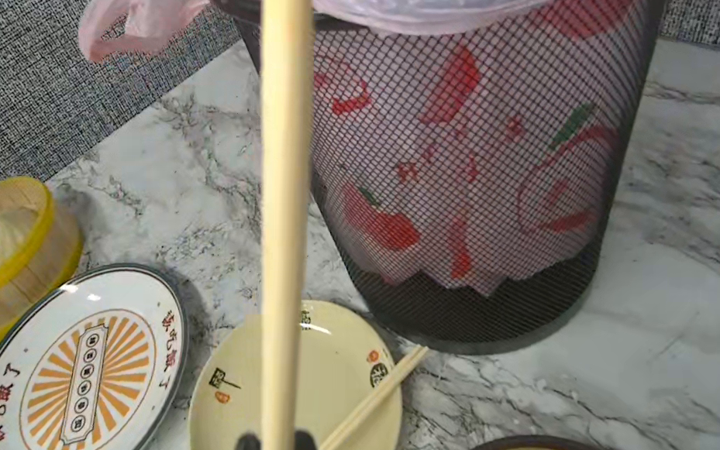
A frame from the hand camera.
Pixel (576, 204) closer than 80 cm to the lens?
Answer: Yes
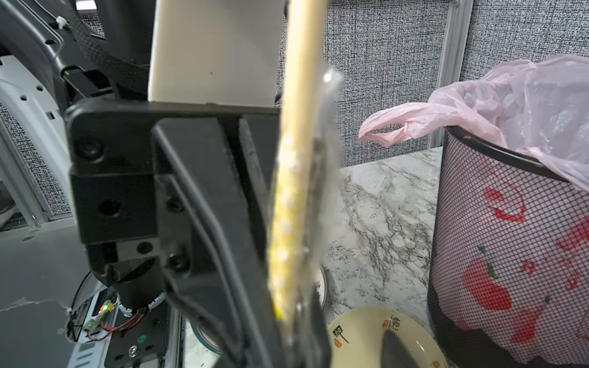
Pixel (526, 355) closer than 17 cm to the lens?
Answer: No
